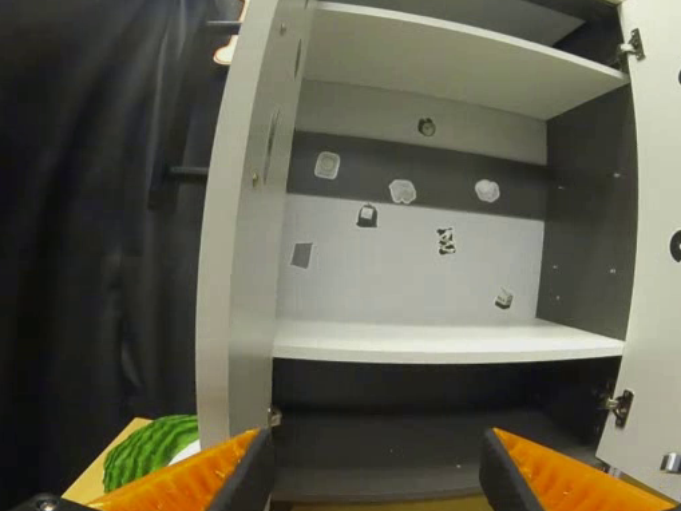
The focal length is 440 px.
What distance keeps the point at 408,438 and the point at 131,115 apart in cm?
96.4

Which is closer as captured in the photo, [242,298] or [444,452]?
[242,298]

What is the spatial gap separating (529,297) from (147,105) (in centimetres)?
100.8

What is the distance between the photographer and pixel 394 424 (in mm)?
602

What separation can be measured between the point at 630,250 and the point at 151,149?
101.1 centimetres

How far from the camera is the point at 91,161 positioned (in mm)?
811

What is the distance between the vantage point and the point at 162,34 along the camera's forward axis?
3.106 ft

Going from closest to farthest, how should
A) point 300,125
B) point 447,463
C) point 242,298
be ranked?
point 242,298 → point 447,463 → point 300,125

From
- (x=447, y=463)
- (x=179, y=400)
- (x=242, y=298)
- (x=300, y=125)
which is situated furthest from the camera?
(x=179, y=400)

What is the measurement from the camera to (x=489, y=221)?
0.70 meters

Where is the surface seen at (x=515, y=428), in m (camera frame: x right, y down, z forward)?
(0.265, 0.310, 0.574)

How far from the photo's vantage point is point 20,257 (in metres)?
0.65

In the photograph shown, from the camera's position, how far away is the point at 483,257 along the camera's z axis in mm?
704

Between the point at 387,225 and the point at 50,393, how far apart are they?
78.8 centimetres

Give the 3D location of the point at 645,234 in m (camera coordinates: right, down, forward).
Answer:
(0.397, -0.028, 0.455)

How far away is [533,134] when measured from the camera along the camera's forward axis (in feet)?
2.32

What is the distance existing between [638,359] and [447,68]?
21.90 inches

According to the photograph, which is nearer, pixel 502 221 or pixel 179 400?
pixel 502 221

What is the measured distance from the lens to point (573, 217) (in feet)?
2.06

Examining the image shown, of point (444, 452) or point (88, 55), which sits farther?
point (88, 55)

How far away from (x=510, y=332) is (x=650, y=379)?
8.56 inches

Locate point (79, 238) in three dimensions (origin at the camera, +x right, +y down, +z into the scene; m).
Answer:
(-0.563, -0.036, 0.796)

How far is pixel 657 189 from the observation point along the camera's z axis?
0.43 metres
